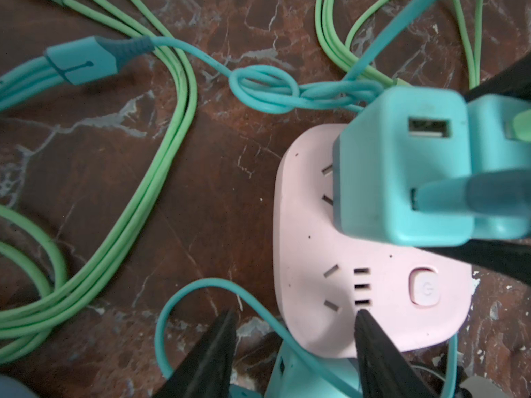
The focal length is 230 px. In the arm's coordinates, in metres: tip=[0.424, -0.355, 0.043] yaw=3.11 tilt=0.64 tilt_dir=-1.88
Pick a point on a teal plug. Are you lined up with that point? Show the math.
Teal plug: at (403, 147)
Where the gripper would land if lowered straight down: (293, 324)
Gap right in the picture ≈ 0.018 m
Gap up in the picture ≈ 0.056 m
Picture right, in the arm's axes = (cos(yaw), sin(yaw)) = (cos(3.11), sin(3.11)) = (-1.000, 0.032)
Picture up, in the arm's axes = (-sin(yaw), cos(yaw)) = (-0.032, -1.000)
Move = gap right · picture right + gap up · picture up = 0.018 · (-1.000, 0.032) + 0.056 · (-0.032, -1.000) = (-0.020, -0.055) m
Target = tip + move = (0.424, -0.355) + (-0.020, -0.055) = (0.404, -0.410) m
Length of the move = √((-0.020)² + (-0.055)²) = 0.059 m
Lined up (within 0.02 m)? 0.059 ≥ 0.02, so no
